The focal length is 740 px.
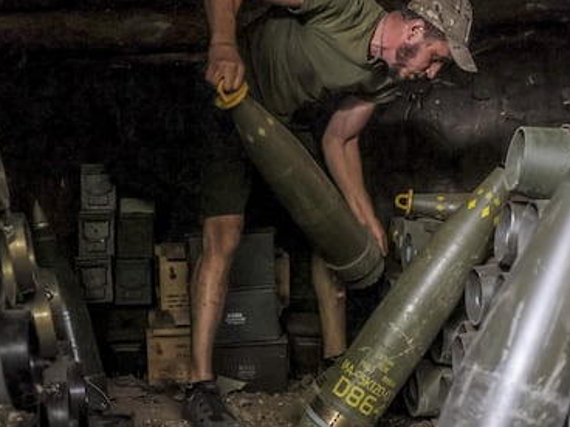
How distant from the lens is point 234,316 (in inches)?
156

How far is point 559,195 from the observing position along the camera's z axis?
1.83m

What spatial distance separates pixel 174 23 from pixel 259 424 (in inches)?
93.9

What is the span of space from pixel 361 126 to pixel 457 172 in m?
1.43

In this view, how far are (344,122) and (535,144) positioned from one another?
168 centimetres

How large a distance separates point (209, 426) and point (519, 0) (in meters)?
2.98

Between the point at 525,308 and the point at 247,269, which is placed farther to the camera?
the point at 247,269

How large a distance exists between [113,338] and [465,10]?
264cm

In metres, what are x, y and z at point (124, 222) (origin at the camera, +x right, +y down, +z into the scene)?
(-0.96, 0.06, 4.37)

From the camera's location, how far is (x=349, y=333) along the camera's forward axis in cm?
440

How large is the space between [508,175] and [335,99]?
1.67 meters

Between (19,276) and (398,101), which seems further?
(398,101)

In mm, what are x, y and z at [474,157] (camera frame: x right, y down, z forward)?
(1278, -372, 5059)

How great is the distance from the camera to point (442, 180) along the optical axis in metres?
5.09

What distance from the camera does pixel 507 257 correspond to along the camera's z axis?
244 cm

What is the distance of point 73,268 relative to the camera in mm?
4375

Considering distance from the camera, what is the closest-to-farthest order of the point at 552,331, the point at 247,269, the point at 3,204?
the point at 552,331, the point at 3,204, the point at 247,269

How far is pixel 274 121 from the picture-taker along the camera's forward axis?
3155 millimetres

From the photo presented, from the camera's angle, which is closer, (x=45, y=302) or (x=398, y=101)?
(x=45, y=302)

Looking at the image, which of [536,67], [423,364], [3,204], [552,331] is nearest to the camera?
[552,331]

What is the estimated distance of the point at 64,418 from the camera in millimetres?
2132

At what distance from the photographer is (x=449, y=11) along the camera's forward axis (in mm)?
3290

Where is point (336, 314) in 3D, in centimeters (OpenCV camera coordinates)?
(28, 55, 394)
